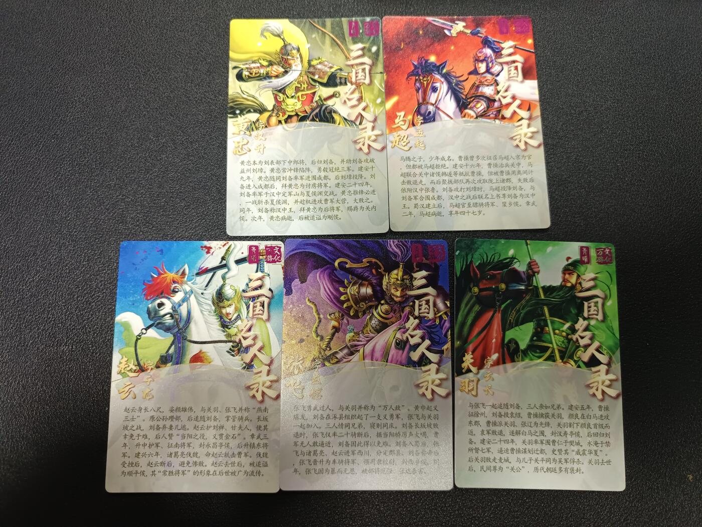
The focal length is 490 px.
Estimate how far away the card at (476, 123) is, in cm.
19.3
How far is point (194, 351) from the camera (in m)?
0.18
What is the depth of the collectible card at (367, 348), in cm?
17.9
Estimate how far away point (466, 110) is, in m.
0.19
